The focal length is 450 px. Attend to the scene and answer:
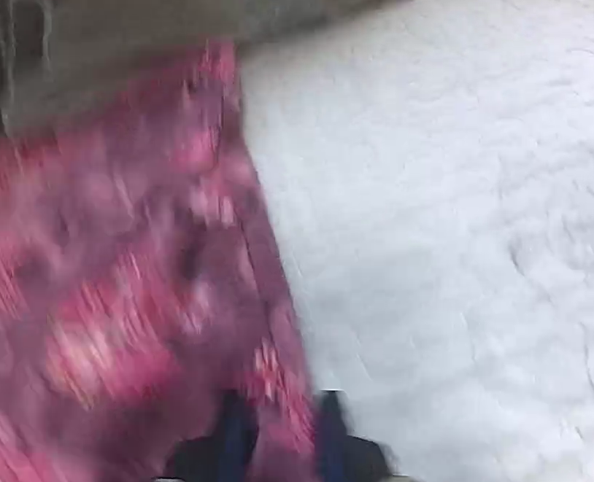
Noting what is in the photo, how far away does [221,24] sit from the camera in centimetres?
24.1

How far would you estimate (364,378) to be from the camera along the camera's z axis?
125mm

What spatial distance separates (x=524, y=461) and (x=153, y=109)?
0.226m

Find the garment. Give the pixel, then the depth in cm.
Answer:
[49, 335], 15.6 cm

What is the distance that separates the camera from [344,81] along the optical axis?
21.4cm

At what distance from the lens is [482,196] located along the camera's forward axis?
147 millimetres

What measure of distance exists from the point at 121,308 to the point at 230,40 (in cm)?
17.6

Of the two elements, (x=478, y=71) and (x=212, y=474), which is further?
(x=478, y=71)

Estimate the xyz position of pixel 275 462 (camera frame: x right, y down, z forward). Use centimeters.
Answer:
(-0.5, 6.0, 11.2)

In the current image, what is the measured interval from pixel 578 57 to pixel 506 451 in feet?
0.593

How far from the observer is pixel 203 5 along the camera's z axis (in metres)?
0.231

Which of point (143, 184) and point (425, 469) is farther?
point (143, 184)

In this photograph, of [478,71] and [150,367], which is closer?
[150,367]

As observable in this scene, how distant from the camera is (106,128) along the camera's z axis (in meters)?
0.228

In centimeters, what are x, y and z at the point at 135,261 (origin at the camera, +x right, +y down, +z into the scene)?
(-6.1, 0.7, 16.3)

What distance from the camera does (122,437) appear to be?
5.03 inches

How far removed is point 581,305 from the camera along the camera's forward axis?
11.2 cm

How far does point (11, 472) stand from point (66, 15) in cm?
24.6
